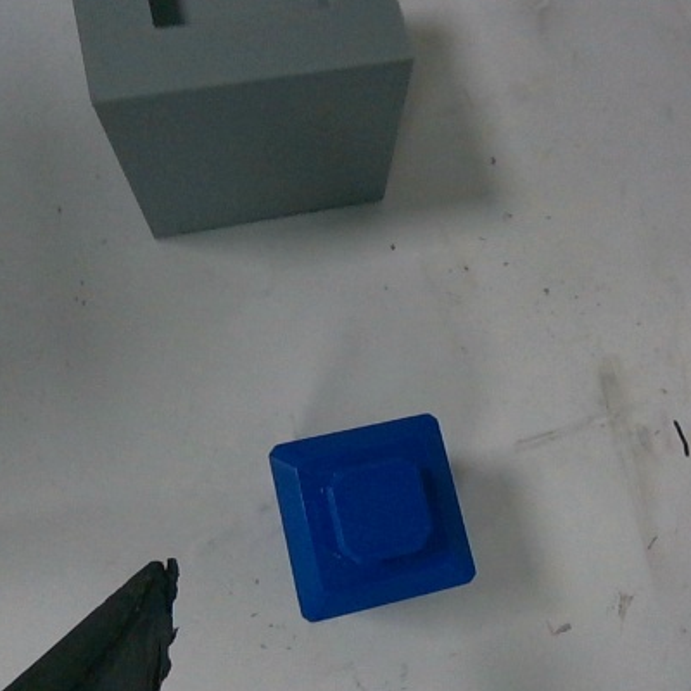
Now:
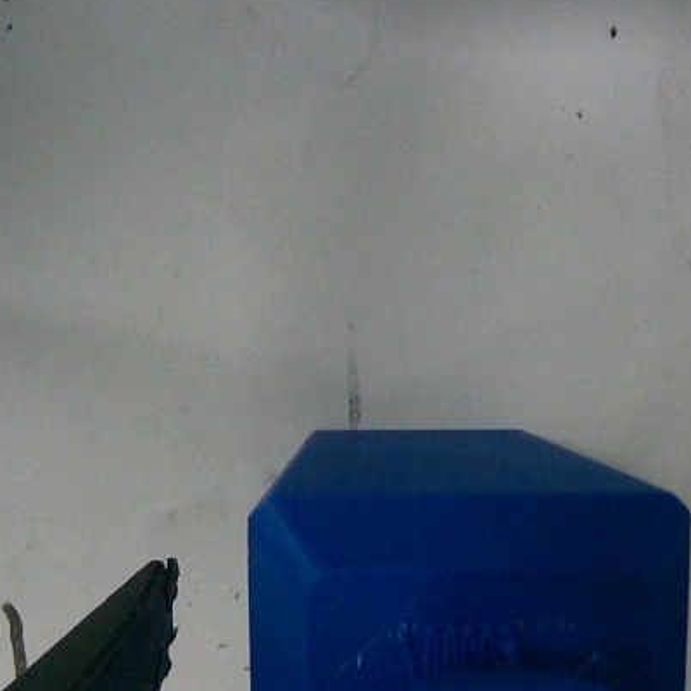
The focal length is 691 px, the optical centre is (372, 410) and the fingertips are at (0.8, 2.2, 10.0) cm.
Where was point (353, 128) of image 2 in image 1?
[272, 317]
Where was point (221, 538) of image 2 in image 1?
[242, 549]
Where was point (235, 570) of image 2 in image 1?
[253, 565]
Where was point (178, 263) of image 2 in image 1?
[191, 402]
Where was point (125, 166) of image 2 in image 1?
[154, 359]
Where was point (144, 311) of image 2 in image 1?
[177, 437]
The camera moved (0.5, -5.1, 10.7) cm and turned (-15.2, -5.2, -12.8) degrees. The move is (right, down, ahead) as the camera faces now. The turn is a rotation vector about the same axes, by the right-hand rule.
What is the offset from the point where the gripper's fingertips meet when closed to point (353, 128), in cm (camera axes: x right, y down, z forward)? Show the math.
Match in image 1: (272, 317)
Lens distortion: small
Without the rotation = (272, 317) rotated by (15.2, 5.2, 12.8) degrees = (376, 107)
Parallax in x = 376 − 353 = 23 px
Pixels from centre = 376 − 372 = 4 px
Depth = (focal length × move right − pixels from centre × move ahead) ÷ parallax = (691 × 0.5 − 4 × 10.7) ÷ 23 = (345.5 − 42.8) ÷ 23 = 302.7 ÷ 23 = 13.2 cm
Right of the camera = (x − centre x) × depth ÷ focal length = (353 − 372) × 13.2 ÷ 691 = -0.4 cm
Down from the camera = (y − centre y) × depth ÷ focal length = (128 − 410) × 13.2 ÷ 691 = -5.4 cm
From the fingertips = (right, down, depth) − fingertips = (-0.4, -5.4, 13.2) − (0.8, 2.2, 10.0) = (-1.2, -7.6, 3.2) cm
Is that point where the fingertips would close? no
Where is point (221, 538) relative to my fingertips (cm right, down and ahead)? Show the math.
Match in image 1: (242, 549)
Lens distortion: small
Without the rotation = (242, 549) rotated by (15.2, 5.2, 12.8) degrees = (301, 340)
Parallax in y = 340 − 538 = -198 px
Pixels from centre = 340 − 410 = -70 px
Depth = (focal length × move down − pixels from centre × move ahead) ÷ parallax = (691 × (-5.1) − (-70) × 10.7) ÷ (-198) = (-3524.1 − (-749)) ÷ (-198) = -2775.1 ÷ (-198) = 14.0 cm
Right of the camera = (x − centre x) × depth ÷ focal length = (221 − 372) × 14.0 ÷ 691 = -3.1 cm
Down from the camera = (y − centre y) × depth ÷ focal length = (538 − 410) × 14.0 ÷ 691 = 2.6 cm
From the fingertips = (right, down, depth) − fingertips = (-3.1, 2.6, 14.0) − (0.8, 2.2, 10.0) = (-3.9, 0.4, 4.0) cm
Is that point where the fingertips would close? no
